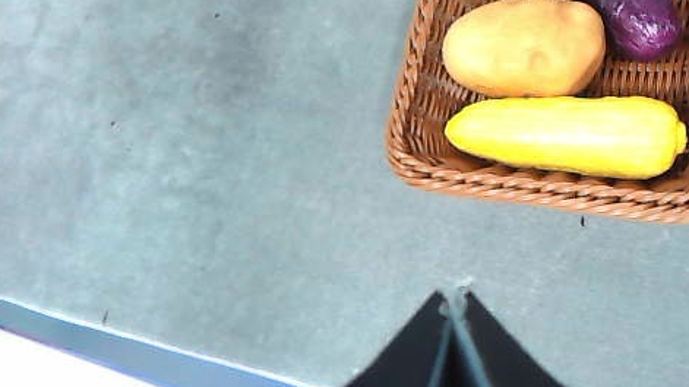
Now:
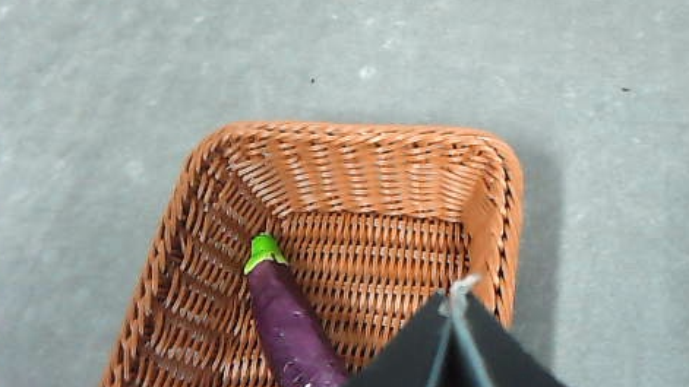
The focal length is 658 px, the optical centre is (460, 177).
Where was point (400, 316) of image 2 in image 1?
out of view
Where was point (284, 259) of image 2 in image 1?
out of view
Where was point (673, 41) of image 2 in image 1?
out of view
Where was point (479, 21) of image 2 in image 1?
out of view
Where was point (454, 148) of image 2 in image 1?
out of view
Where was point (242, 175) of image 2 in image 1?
out of view
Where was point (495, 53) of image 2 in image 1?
out of view
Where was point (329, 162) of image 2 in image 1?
out of view
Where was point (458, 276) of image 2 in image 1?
out of view
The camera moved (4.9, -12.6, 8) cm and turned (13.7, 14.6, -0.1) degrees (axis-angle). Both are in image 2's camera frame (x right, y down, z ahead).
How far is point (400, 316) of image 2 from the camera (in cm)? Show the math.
Same point in image 1: out of view, so can't triangulate
Depth ≈ 37.5 cm
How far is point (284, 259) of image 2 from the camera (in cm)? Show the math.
Same point in image 1: out of view, so can't triangulate
Depth ≈ 38.1 cm
